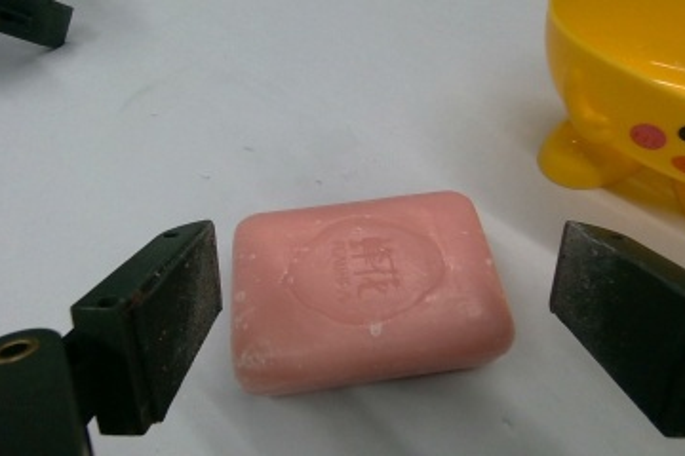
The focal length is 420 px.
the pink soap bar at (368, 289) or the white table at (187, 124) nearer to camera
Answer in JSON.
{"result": "pink soap bar"}
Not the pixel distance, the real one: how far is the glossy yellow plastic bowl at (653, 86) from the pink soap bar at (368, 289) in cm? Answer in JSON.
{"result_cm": 9.6}
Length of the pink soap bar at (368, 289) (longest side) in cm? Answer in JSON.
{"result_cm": 7.6}
